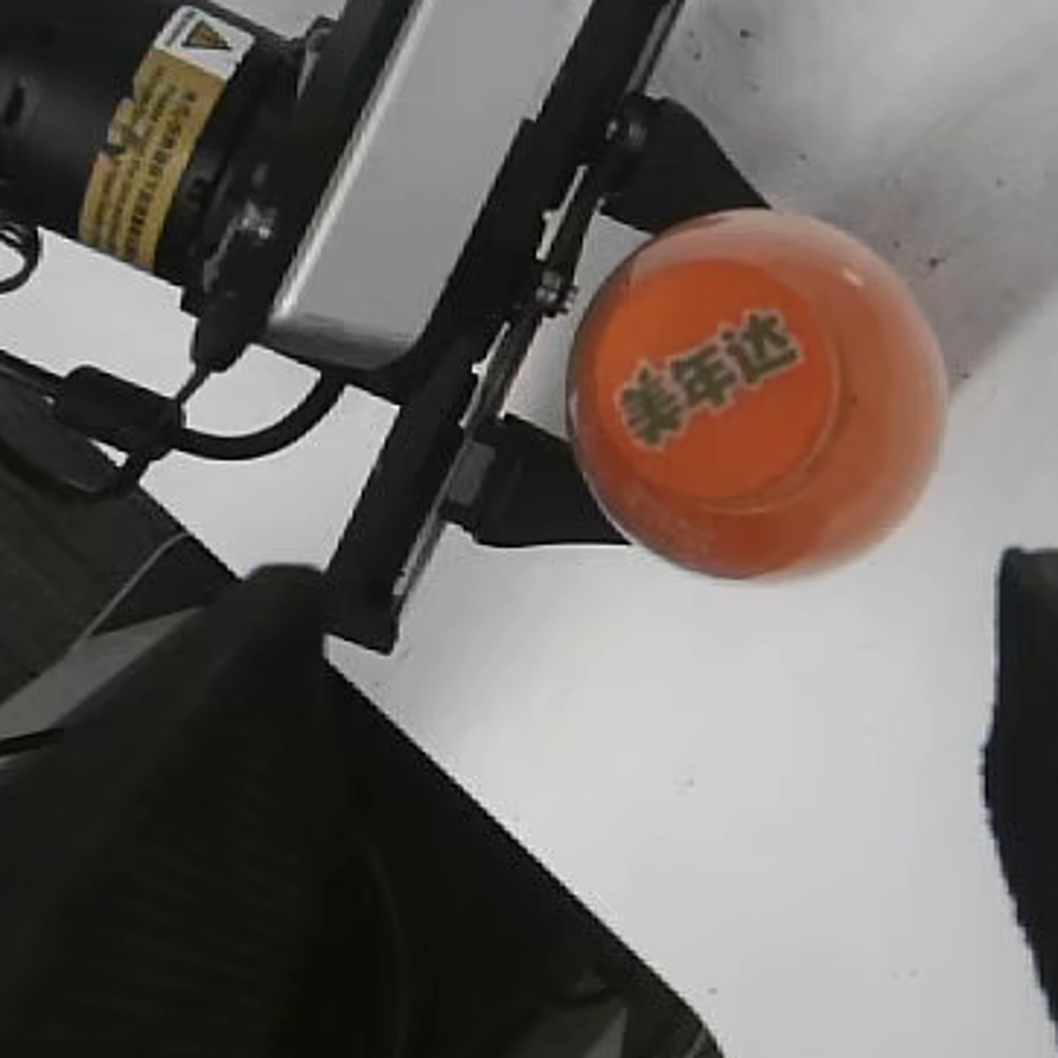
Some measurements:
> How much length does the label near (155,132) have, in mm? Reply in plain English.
Somewhere around 51 mm.
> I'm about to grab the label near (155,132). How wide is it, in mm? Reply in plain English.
Probably around 16 mm.
